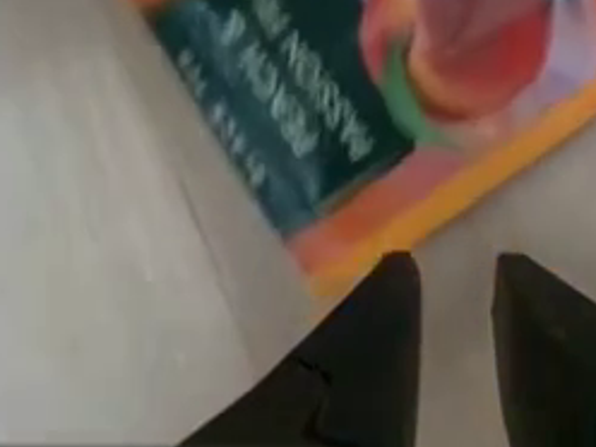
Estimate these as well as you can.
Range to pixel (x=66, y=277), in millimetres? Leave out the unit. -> 135
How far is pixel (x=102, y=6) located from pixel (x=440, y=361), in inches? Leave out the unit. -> 3.2
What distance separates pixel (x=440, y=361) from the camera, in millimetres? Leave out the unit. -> 115
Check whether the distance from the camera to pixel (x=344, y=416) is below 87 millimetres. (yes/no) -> yes
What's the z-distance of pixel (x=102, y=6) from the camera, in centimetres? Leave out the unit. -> 13.3
